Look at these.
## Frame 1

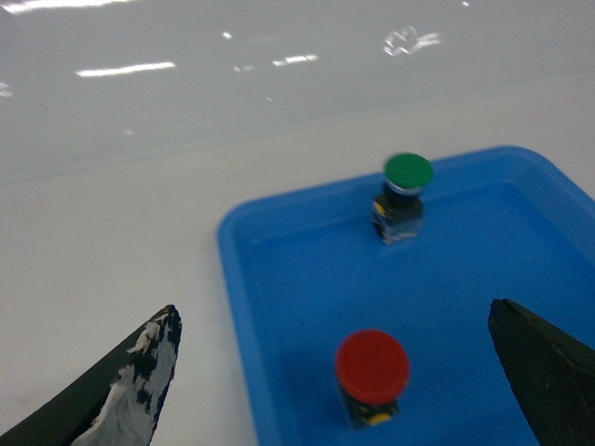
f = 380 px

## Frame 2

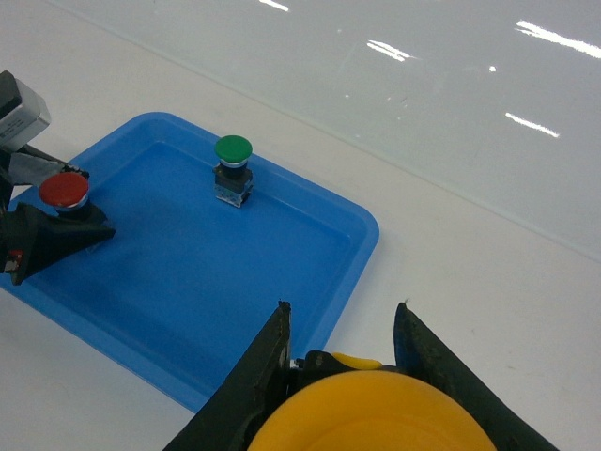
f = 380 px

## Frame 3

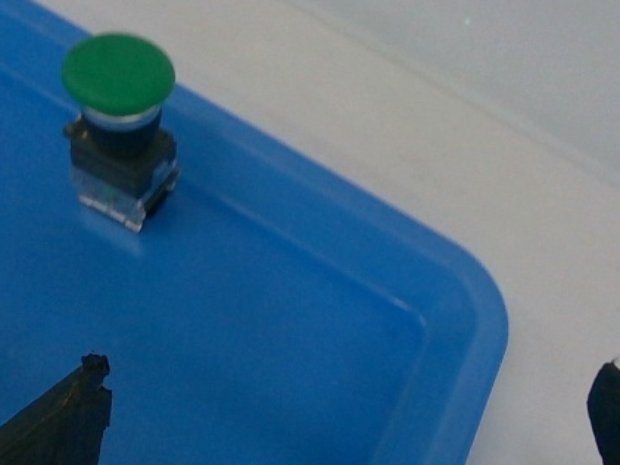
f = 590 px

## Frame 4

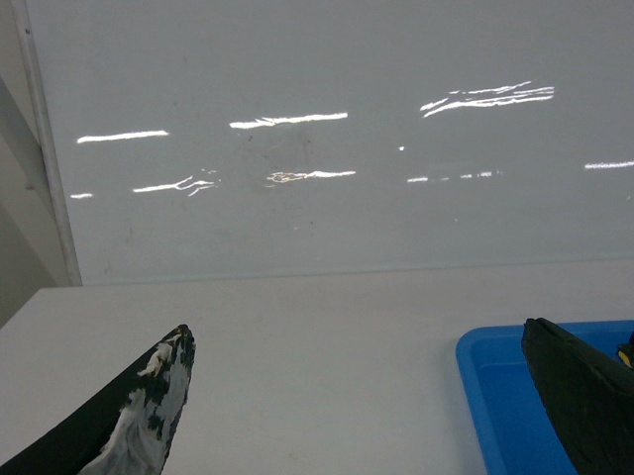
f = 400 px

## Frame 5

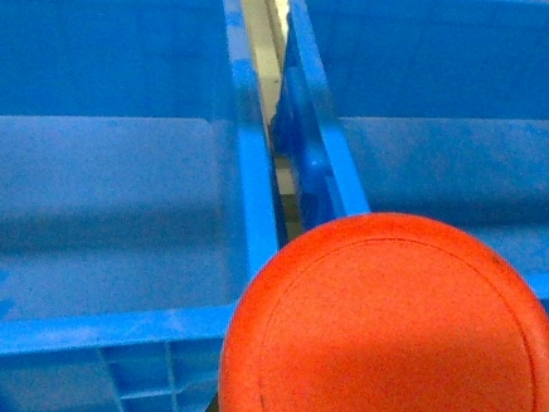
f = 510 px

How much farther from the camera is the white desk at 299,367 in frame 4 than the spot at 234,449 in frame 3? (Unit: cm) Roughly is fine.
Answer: 21
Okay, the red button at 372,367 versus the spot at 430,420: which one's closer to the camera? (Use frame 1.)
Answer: red button at 372,367
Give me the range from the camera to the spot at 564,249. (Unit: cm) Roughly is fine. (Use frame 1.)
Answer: 34
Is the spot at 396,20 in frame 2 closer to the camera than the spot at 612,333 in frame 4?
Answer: No
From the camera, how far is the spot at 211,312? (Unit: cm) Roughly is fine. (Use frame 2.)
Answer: 35
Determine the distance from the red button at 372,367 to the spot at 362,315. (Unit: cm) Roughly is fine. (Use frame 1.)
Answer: 10
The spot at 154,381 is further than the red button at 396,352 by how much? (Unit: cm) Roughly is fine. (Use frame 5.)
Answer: 19
